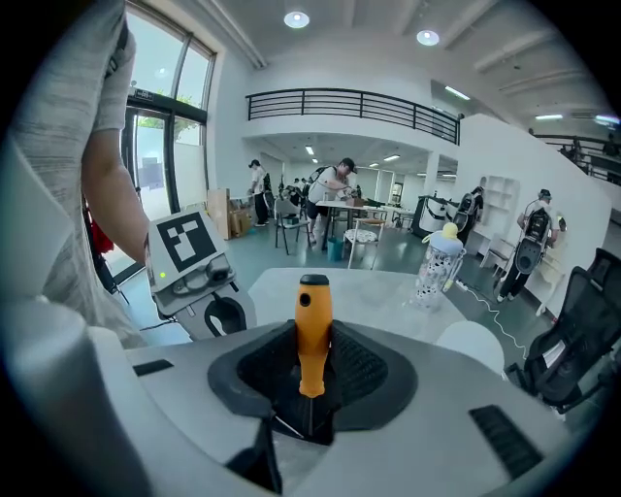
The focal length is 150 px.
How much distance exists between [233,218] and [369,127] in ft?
12.761

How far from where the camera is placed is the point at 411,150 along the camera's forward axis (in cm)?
314.0

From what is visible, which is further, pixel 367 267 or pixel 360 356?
pixel 367 267

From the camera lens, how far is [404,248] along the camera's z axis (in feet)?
8.926

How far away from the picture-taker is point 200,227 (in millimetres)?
135

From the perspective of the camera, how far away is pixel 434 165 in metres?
2.955

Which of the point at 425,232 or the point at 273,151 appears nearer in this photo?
the point at 425,232

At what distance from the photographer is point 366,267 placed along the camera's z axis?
2.166 meters

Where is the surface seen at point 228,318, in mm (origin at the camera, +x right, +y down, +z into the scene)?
(-119, 94, 170)

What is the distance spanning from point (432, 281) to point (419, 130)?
15.254ft

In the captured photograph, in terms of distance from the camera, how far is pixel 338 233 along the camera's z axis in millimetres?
3206

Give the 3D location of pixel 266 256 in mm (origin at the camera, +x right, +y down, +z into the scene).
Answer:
(-832, 107, 2364)

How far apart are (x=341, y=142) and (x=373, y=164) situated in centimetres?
167.1

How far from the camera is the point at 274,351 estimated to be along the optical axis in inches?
3.02

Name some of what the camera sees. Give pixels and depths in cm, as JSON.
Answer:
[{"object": "orange screwdriver", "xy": [312, 335], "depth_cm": 9.8}]

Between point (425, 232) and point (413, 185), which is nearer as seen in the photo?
point (425, 232)

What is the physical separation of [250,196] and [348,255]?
9.930ft

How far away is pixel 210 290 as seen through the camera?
0.483 feet
